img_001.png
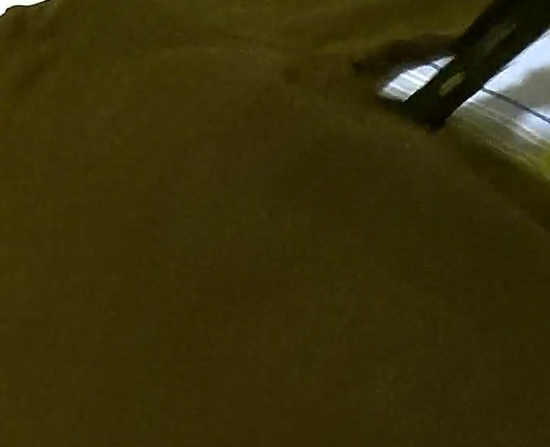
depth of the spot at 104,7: 38.4 cm
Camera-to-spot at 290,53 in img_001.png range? 31.3 cm
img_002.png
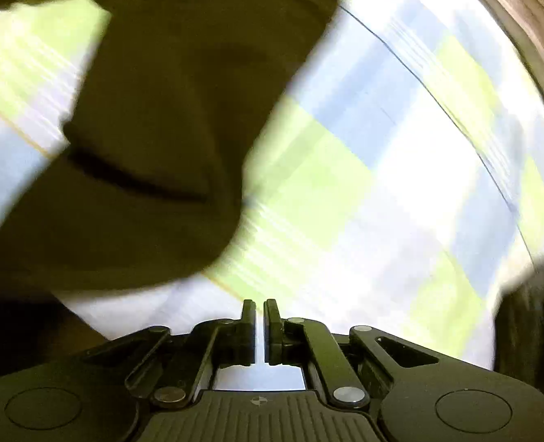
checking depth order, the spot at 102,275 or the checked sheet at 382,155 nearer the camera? the spot at 102,275
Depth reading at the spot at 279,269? 29.4 cm
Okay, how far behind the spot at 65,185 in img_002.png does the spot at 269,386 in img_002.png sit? 6.5 cm
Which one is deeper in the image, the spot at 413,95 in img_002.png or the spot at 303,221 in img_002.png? the spot at 413,95 in img_002.png
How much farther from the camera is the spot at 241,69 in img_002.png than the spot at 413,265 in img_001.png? 5.1 cm
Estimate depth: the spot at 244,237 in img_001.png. 26.0 cm
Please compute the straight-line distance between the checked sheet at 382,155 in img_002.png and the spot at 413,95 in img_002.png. 12.4 cm
